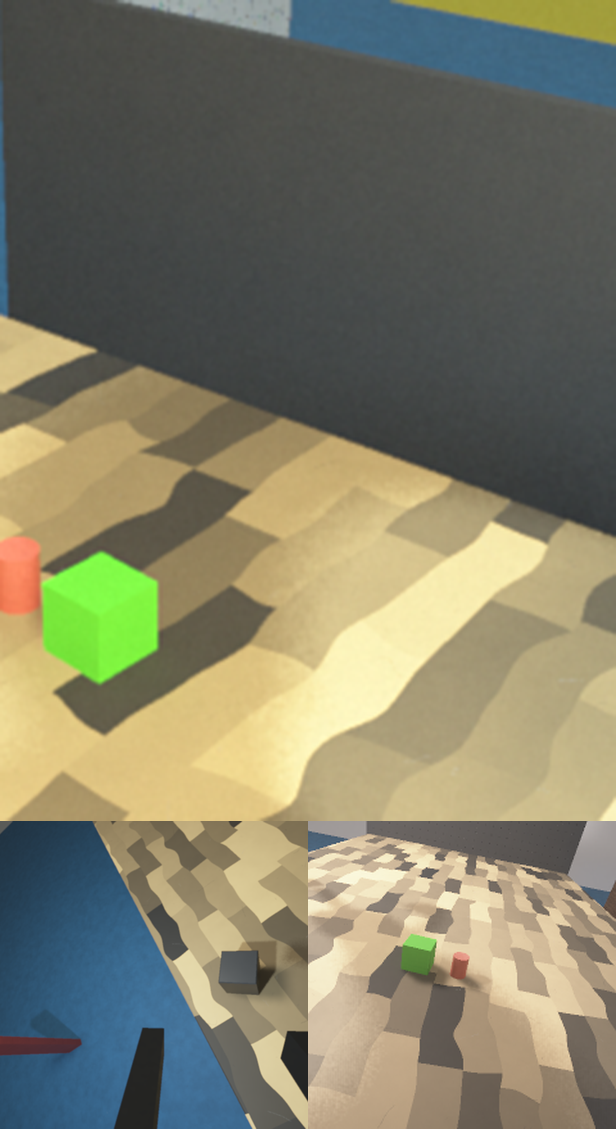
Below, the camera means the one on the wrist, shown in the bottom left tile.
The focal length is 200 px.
- how far is the hand from the block at the finger tips
Answer in inches. Number only.
= 7.0
